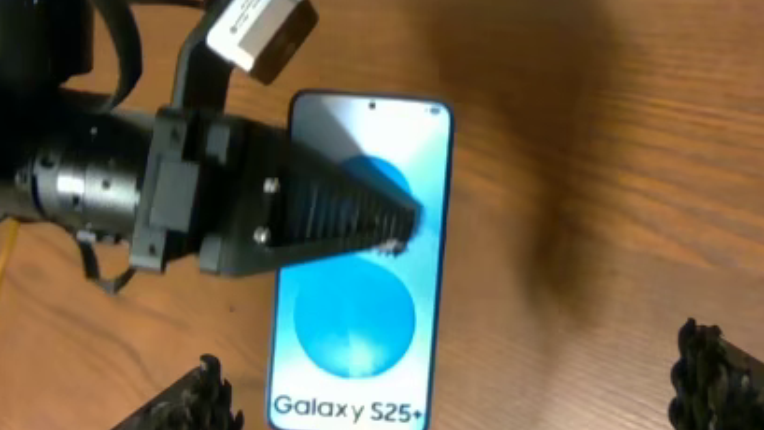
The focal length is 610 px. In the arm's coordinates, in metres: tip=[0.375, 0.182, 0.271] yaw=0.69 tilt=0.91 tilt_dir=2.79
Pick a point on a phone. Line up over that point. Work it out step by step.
Phone: at (357, 298)
Where the gripper would land: (721, 393)
Error right in the picture: about -0.125 m
Error up in the picture: about 0.040 m
Picture right, in the arm's axes = (cos(yaw), sin(yaw)) = (cos(0.69), sin(0.69)) = (0.771, 0.637)
Picture up, in the arm's axes = (-sin(yaw), cos(yaw)) = (-0.637, 0.771)
Move = error right * picture right + error up * picture up = -0.125 * (0.771, 0.637) + 0.040 * (-0.637, 0.771) = (-0.122, -0.049) m
Goal = tip + move = (0.375, 0.182) + (-0.122, -0.049) = (0.253, 0.133) m
Distance to move = sqrt((-0.122)^2 + (-0.049)^2) = 0.131 m
Lined up to begin with (within 0.02 m)? 0.131 >= 0.02, so no
